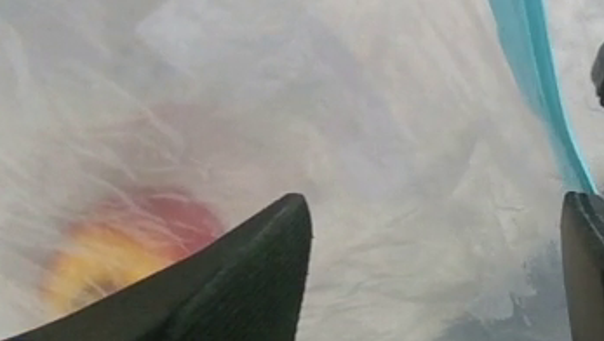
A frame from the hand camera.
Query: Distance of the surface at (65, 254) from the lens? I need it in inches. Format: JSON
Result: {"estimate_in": 14.3}
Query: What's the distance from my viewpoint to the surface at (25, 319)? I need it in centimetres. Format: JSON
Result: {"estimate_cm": 35.6}
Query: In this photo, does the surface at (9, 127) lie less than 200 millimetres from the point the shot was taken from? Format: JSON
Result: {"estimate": false}
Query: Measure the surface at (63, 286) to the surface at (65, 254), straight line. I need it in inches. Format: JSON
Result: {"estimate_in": 0.5}
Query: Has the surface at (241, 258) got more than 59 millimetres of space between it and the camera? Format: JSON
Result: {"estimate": true}
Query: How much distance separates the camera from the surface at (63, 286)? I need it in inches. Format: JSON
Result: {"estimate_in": 14.2}
